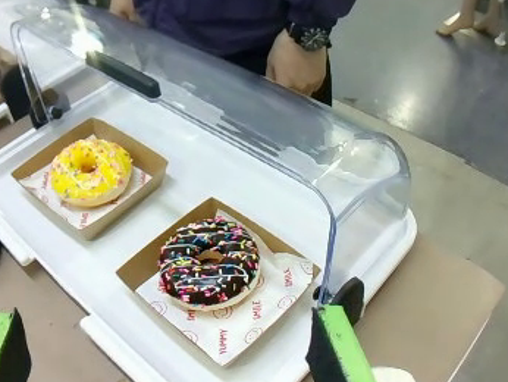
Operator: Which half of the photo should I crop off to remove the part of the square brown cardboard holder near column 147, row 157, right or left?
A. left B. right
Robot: A
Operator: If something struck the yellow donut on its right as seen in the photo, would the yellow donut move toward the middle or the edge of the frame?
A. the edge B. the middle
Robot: A
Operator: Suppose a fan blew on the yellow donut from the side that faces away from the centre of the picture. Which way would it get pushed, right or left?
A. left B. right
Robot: B
